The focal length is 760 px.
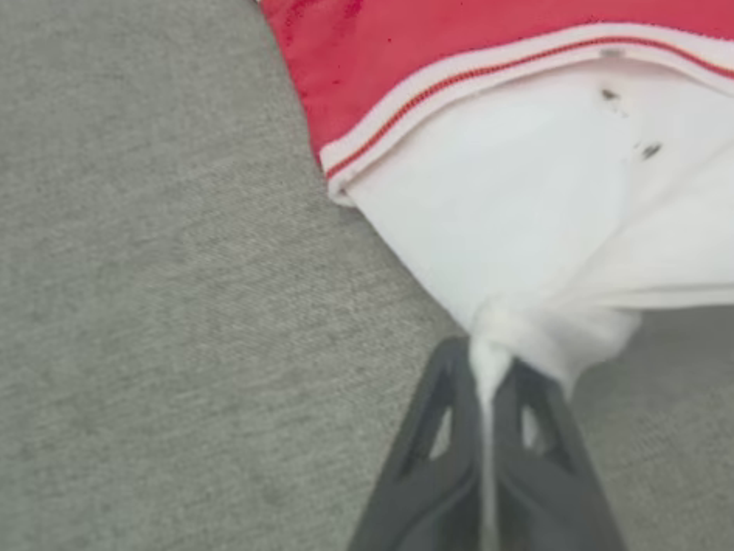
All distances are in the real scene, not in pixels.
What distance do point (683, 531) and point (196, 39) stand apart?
183mm

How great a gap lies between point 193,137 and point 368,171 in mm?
52

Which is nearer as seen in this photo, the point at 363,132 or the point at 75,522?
the point at 75,522

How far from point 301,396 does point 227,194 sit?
0.190 feet

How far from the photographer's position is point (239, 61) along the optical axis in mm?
220

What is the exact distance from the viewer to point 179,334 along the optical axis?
17.8 centimetres

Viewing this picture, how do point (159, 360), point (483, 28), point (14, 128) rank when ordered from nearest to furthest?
point (159, 360)
point (483, 28)
point (14, 128)

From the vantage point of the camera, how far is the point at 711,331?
15.1 cm

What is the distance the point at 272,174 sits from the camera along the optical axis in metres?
0.195

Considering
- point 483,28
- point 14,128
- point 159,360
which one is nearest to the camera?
point 159,360

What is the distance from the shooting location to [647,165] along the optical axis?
158 mm

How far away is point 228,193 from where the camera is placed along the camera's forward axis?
0.640ft

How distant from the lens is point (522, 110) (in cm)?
17.7

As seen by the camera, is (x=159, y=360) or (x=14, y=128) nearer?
(x=159, y=360)

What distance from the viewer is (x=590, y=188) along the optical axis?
15.8cm

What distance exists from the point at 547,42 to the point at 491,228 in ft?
0.190

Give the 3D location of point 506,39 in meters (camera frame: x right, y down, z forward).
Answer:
(0.036, -0.060, 0.193)

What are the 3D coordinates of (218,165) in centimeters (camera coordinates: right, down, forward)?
(-3.6, -2.7, 20.1)

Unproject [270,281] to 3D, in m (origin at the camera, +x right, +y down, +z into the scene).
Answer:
(-0.021, 0.001, 0.179)

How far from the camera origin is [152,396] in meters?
0.172

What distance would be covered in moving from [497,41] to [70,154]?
11.3 cm

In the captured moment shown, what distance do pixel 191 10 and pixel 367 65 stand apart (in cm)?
6.5

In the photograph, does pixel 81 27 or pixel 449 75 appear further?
pixel 81 27
